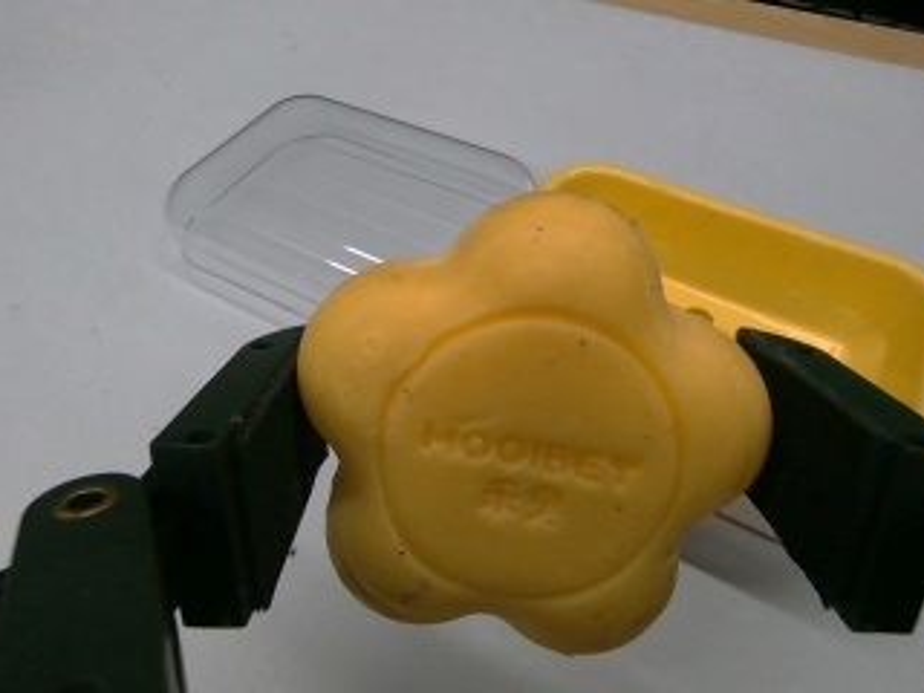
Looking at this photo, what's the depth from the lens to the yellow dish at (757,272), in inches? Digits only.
8.2
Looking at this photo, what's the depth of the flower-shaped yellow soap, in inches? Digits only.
2.8
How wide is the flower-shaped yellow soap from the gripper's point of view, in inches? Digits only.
2.1
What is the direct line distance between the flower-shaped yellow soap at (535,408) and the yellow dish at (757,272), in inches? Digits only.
6.6
